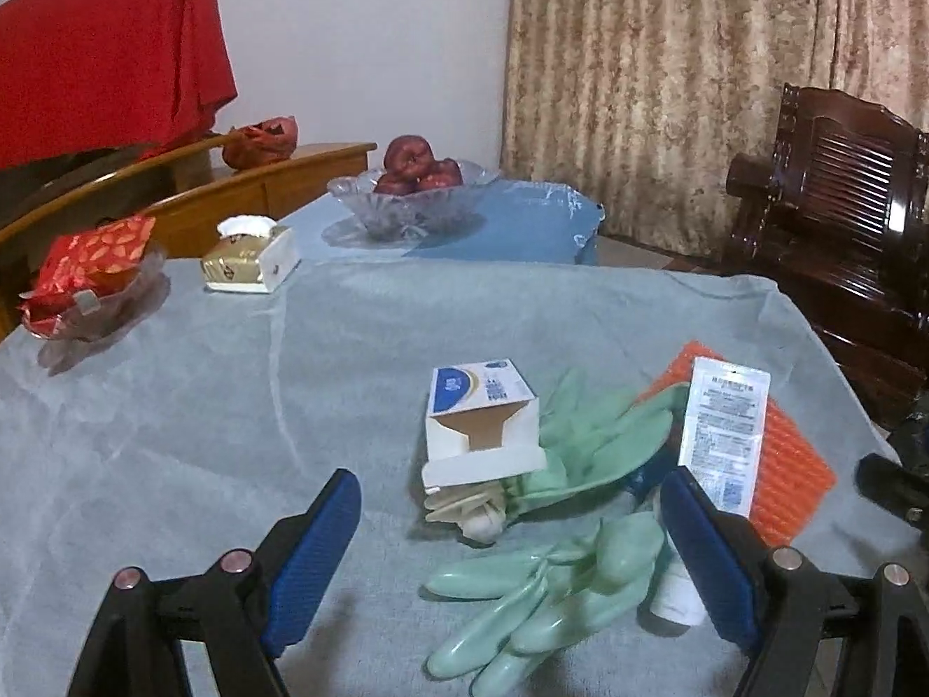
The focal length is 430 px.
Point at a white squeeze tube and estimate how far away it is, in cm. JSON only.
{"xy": [722, 431], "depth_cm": 20.2}
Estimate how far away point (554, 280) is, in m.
0.437
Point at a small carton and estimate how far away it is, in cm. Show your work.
Position in the image: (481, 422)
Endpoints: (426, 431), (538, 415)
Span in the image = sqrt((538 - 426)^2 + (431 - 415)^2) = 113 px
Physical span ≈ 5.3 cm
Depth = focal length * physical span / span in the image = 430 * 5.3 / 113 = 20.2 cm
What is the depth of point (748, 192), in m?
1.060
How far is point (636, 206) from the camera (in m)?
2.061
